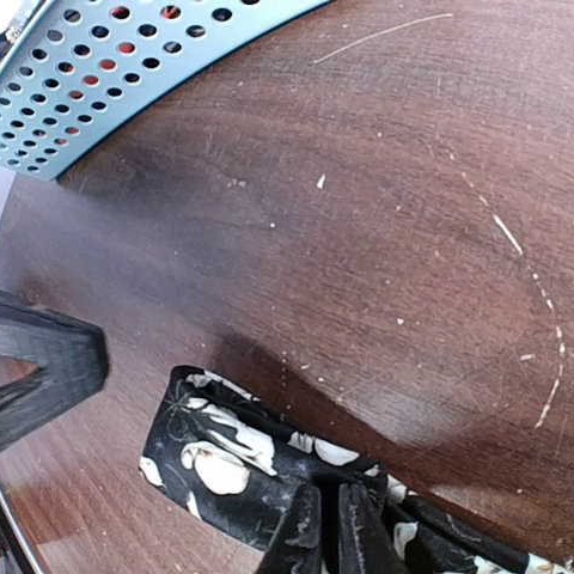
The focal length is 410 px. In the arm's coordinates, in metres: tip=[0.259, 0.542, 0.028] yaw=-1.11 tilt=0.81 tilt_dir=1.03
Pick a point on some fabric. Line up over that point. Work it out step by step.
Fabric: at (217, 460)
Where the gripper would land: (330, 502)
Offset right in the picture ~ -0.028 m
Offset up in the picture ~ 0.009 m
Picture right, in the arm's axes = (cos(yaw), sin(yaw)) = (cos(-1.11), sin(-1.11)) = (0.445, -0.896)
Picture up, in the arm's axes = (-sin(yaw), cos(yaw)) = (0.896, 0.445)
Move = offset right * picture right + offset up * picture up = -0.028 * (0.445, -0.896) + 0.009 * (0.896, 0.445) = (-0.004, 0.029) m
Goal = tip + move = (0.259, 0.542) + (-0.004, 0.029) = (0.255, 0.571) m
Length of the move = sqrt((-0.004)**2 + 0.029**2) = 0.029 m
Already lined up (within 0.02 m)? 0.029 >= 0.02, so no
